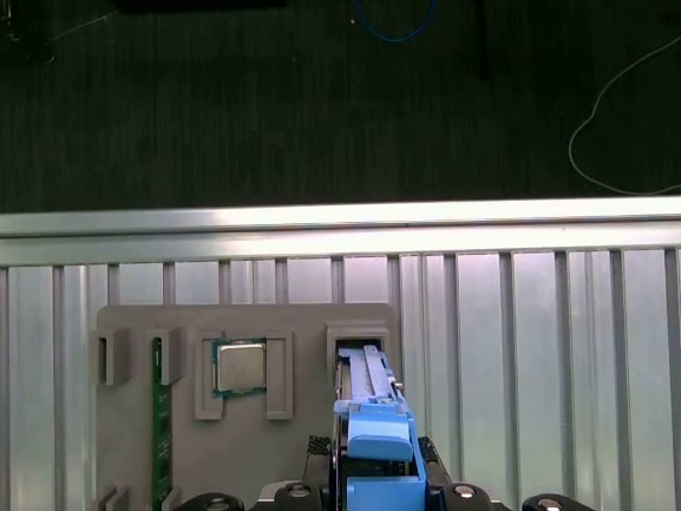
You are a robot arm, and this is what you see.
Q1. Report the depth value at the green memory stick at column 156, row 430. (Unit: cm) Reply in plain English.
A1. The green memory stick at column 156, row 430 has a depth from the camera of 29.5 cm.

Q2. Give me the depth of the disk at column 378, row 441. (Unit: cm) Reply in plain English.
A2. The disk at column 378, row 441 is at a depth of 13.1 cm.

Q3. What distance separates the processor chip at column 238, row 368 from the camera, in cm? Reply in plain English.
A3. The z-distance from the camera to the processor chip at column 238, row 368 is 30.9 cm.

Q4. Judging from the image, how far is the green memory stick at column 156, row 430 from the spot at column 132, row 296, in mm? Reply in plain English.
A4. As the crow flies, the green memory stick at column 156, row 430 to the spot at column 132, row 296 is 92 mm.

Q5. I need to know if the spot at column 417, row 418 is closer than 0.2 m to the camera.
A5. no

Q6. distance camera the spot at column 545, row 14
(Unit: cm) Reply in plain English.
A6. The range from the camera to the spot at column 545, row 14 is 118.1 cm.

